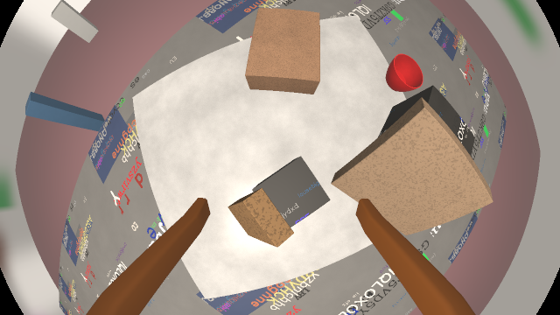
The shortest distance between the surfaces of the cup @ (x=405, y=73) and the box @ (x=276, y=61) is 11 cm.
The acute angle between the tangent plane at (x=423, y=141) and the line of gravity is 32 degrees.
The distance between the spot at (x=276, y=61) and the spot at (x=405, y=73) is 21 cm.
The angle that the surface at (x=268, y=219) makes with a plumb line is 63 degrees.
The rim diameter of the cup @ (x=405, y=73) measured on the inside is 6 cm.
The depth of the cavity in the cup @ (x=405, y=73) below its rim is 4 cm.
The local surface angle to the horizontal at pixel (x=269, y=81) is 90 degrees.
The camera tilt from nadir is 3 degrees.
